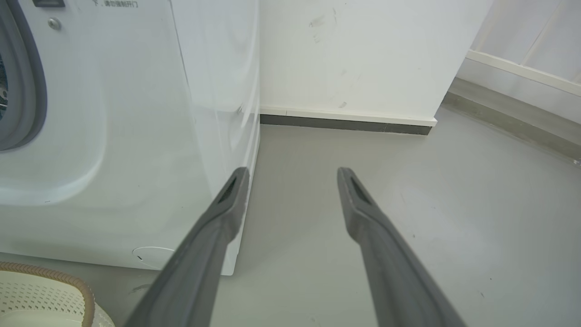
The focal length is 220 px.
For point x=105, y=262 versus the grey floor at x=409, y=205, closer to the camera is point x=105, y=262.
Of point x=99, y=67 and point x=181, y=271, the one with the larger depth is point x=99, y=67.
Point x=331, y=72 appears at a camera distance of 771 mm.
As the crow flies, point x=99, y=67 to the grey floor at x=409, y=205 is 721 mm.
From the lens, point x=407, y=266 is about 62 mm away.
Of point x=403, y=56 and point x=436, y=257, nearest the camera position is point x=436, y=257.
